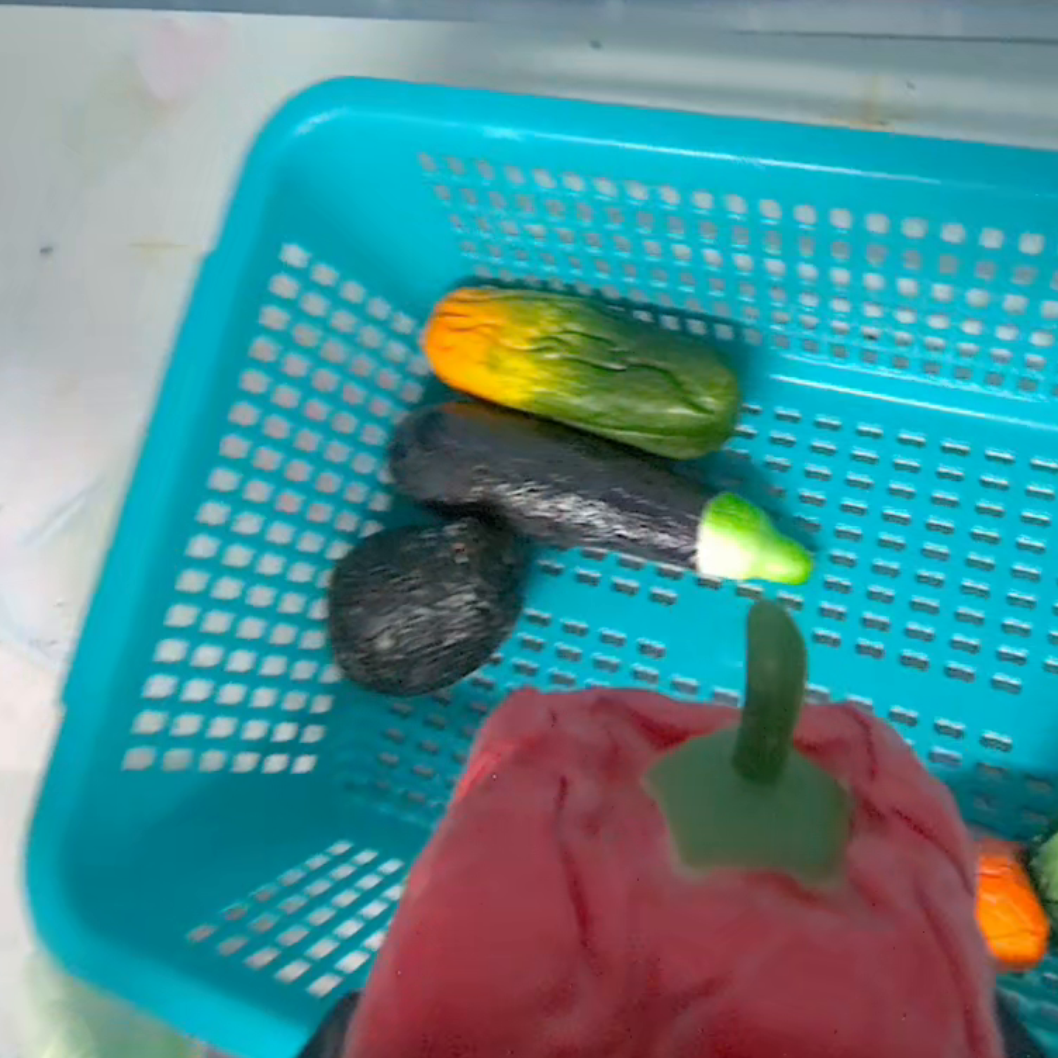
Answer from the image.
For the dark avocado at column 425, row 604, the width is 7 centimetres.
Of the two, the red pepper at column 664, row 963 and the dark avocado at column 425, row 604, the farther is the dark avocado.
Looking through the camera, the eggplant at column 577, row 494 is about 33 centimetres away.
